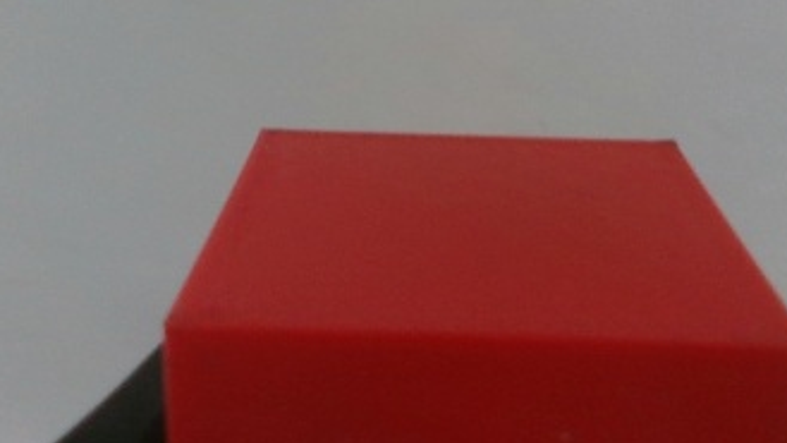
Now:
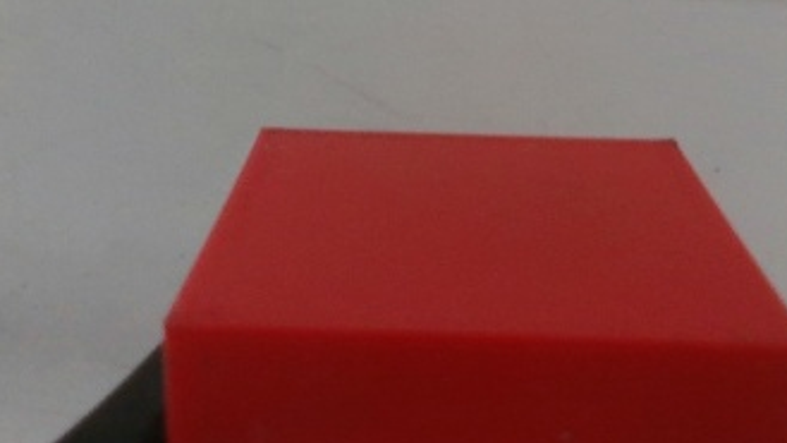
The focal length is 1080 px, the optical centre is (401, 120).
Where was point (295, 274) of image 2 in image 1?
on the gripper
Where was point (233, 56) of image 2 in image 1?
out of view
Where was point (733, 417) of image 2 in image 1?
on the gripper
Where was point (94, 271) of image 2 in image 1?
out of view
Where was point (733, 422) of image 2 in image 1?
on the gripper
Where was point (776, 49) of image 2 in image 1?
out of view
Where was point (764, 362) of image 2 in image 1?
on the gripper
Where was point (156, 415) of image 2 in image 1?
on the gripper
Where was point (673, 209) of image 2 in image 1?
on the gripper
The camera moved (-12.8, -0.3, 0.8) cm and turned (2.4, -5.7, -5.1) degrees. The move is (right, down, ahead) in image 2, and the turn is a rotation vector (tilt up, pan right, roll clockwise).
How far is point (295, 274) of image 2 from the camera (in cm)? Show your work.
Same point in image 1: it moves with the camera, so can't triangulate
Depth: about 9.9 cm
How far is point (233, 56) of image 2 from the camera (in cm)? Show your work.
Same point in image 1: out of view, so can't triangulate
Depth: about 20.7 cm
